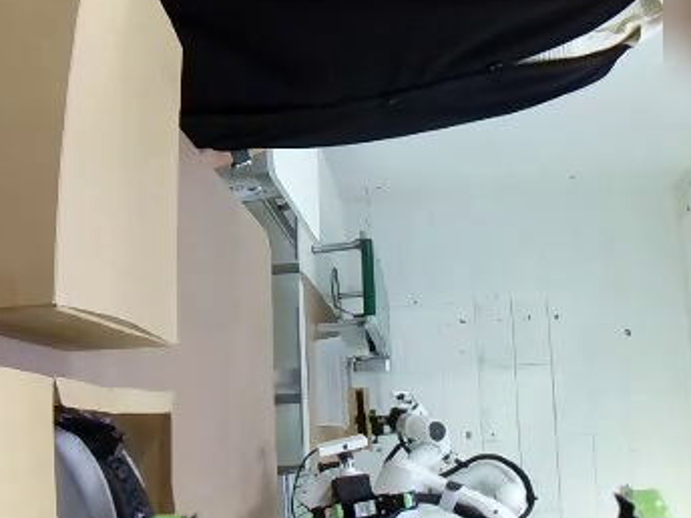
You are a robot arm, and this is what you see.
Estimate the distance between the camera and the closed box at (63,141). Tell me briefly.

I'd say 0.4 m.

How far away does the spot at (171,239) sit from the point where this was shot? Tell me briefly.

Close to 0.5 m.

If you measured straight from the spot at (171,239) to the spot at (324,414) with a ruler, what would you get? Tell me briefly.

About 1.8 m.

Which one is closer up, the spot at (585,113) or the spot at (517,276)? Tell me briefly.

The spot at (585,113).

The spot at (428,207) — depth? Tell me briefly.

Depth: 3.9 m.

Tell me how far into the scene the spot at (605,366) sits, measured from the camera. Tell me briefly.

Maybe 3.5 m.

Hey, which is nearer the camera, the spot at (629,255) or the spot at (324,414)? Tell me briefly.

The spot at (324,414) is closest.

